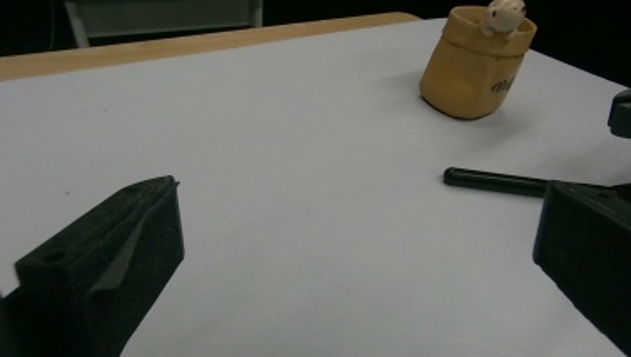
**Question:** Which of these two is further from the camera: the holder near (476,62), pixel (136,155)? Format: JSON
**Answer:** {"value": "holder near (476,62)"}

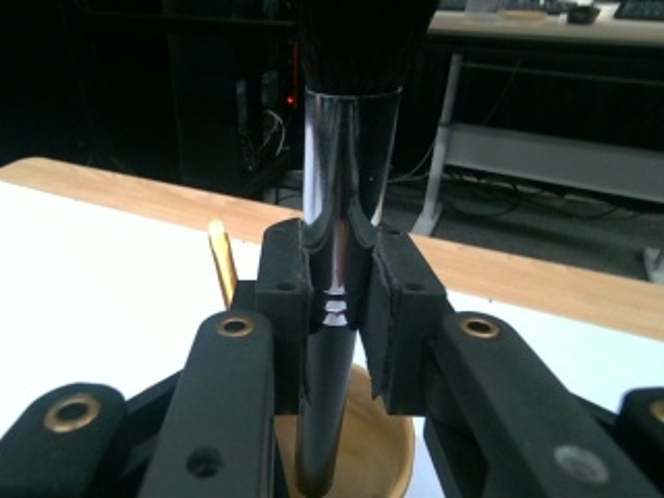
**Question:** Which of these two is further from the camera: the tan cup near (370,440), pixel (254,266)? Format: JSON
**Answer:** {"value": "pixel (254,266)"}

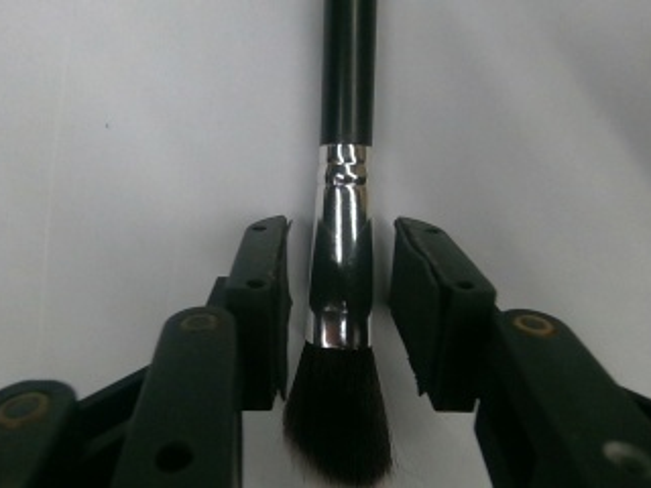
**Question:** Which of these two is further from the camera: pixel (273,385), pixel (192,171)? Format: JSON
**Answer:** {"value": "pixel (192,171)"}

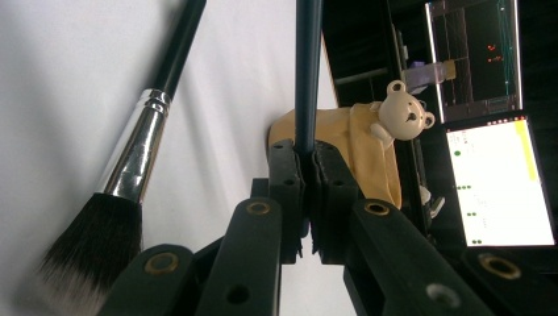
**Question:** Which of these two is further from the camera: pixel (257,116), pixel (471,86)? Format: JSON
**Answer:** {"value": "pixel (471,86)"}

